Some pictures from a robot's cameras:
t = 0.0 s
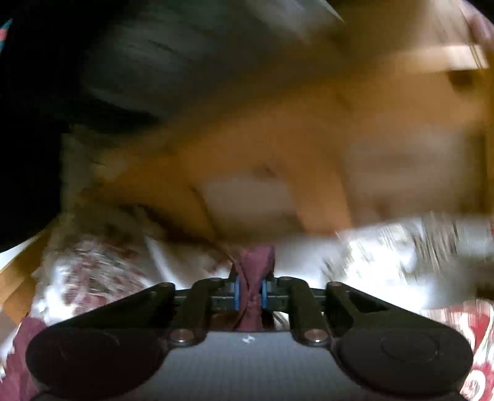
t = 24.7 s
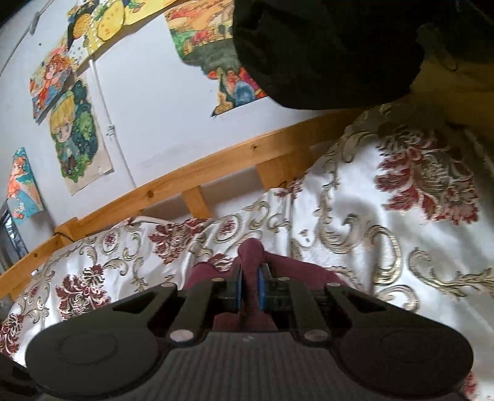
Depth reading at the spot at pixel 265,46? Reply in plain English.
About 211 mm from the camera.
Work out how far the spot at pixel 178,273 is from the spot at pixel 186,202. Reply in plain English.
They're about 214 mm apart.
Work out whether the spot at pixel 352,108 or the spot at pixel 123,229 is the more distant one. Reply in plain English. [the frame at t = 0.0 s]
The spot at pixel 123,229 is farther.
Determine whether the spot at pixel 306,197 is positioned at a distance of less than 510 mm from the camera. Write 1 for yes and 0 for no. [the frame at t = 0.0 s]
1
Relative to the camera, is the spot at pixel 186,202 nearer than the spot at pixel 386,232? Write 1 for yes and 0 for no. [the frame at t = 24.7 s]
0
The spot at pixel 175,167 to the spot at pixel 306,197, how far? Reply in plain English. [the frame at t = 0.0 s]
I get 163 mm.
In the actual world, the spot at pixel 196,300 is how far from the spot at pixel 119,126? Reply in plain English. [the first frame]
roughly 216 mm
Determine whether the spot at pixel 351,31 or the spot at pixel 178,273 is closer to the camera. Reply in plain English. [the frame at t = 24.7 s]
Closer: the spot at pixel 351,31
